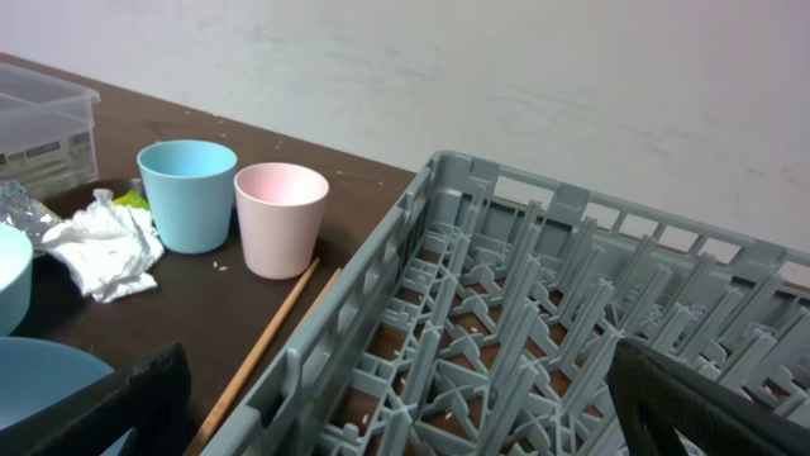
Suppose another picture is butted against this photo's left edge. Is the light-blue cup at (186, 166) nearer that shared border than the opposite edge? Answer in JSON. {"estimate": "yes"}
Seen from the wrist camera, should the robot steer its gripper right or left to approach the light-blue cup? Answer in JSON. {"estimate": "left"}
